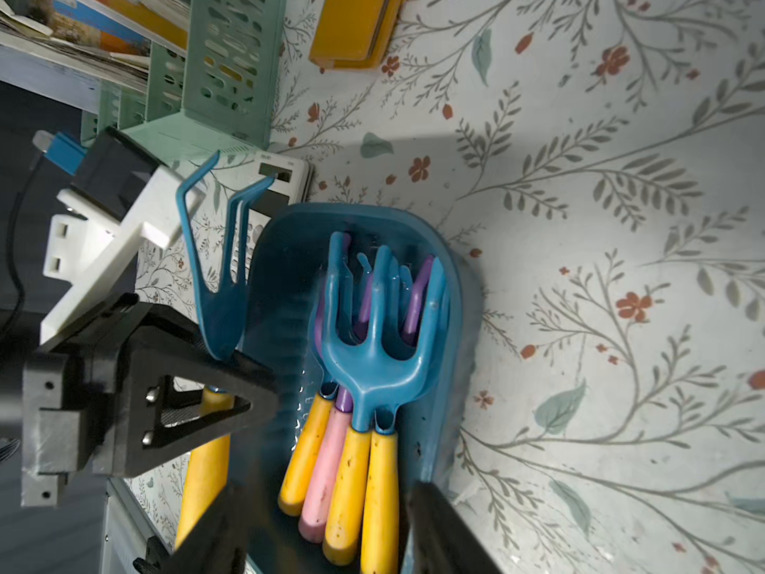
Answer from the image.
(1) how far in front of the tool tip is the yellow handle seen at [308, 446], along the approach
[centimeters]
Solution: 13.0 cm
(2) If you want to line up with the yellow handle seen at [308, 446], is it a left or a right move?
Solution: left
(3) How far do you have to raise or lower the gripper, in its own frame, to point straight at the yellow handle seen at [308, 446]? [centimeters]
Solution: 12.4 cm down
